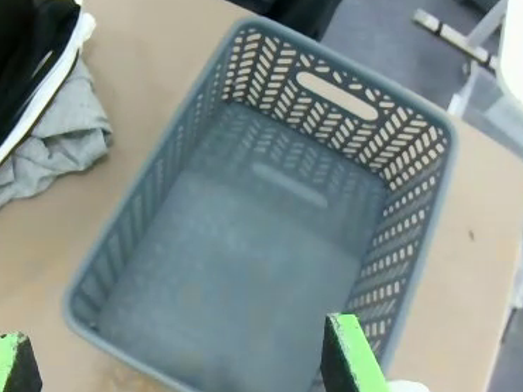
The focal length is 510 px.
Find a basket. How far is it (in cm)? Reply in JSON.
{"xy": [282, 206], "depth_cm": 49.9}
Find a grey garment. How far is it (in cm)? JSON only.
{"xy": [69, 137], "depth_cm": 46.6}
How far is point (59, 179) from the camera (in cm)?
48.5
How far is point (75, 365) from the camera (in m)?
0.427
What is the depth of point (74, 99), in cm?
46.6
